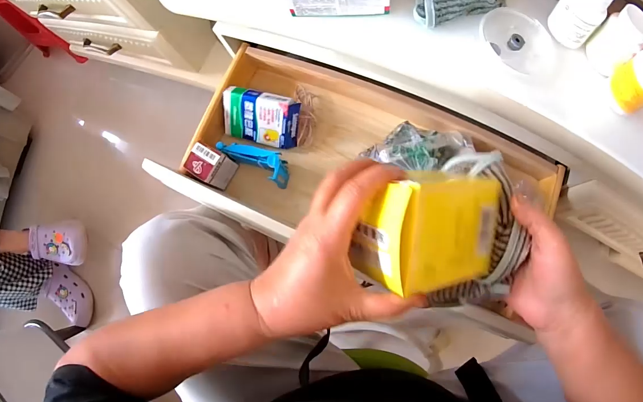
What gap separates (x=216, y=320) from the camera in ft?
0.731

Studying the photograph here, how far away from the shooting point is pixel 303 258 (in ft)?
0.735

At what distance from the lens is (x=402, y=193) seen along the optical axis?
211 mm

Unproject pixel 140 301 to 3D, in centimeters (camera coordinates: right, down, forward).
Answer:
(-17.2, 9.7, 29.4)

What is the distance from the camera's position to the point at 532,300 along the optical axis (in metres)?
0.238

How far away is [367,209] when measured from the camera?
0.787 ft

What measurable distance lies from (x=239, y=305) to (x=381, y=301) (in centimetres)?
9.5

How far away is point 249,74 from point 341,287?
0.463 metres

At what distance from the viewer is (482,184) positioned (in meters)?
0.243

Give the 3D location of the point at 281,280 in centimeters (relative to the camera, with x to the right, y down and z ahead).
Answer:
(-2.6, 5.3, 22.8)

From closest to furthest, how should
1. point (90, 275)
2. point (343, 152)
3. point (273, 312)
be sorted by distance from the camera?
point (273, 312) → point (343, 152) → point (90, 275)

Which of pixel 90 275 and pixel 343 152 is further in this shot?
pixel 90 275

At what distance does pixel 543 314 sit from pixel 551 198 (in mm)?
269

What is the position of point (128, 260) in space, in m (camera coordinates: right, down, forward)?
(-0.190, 0.060, 0.305)

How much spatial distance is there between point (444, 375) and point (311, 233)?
0.344 meters

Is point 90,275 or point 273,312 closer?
point 273,312

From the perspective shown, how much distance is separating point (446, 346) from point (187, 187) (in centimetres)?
53.8

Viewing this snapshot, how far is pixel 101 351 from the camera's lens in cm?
21.2

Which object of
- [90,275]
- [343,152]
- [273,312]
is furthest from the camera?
[90,275]

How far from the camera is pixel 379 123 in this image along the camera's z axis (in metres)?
0.530

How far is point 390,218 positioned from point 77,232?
75.3 cm

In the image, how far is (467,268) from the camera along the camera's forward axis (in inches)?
9.71
